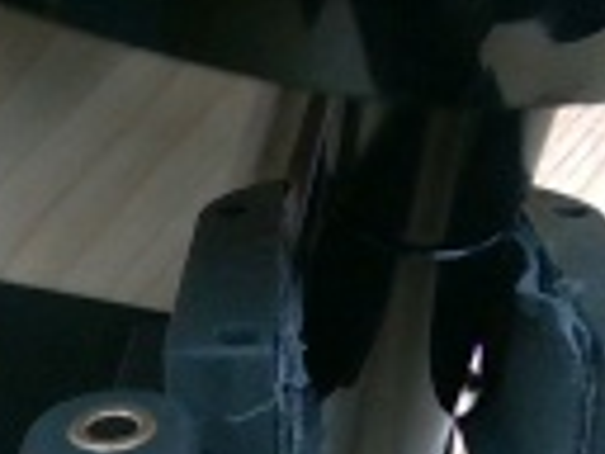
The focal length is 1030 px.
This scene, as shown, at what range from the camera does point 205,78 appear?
0.20m

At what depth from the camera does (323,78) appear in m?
0.07

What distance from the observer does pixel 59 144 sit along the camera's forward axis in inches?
7.46

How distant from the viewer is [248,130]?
0.19m

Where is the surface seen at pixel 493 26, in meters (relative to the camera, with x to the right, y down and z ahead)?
(0.011, -0.012, 0.061)

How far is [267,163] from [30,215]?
4.3 centimetres

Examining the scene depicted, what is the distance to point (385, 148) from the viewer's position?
0.08 metres

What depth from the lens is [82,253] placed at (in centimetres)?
17.5

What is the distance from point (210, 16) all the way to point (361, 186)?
29mm

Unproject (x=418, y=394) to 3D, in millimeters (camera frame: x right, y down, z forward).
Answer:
(11, 16, 98)

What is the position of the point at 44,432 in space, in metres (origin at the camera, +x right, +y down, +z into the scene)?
(-0.019, 0.015, 0.074)

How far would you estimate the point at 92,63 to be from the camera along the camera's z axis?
0.20 meters

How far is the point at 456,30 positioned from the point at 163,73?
5.78 inches

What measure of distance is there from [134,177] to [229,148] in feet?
0.06

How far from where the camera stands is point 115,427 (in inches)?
3.04

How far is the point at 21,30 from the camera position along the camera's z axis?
20.8cm

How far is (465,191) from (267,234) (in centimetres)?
2.2
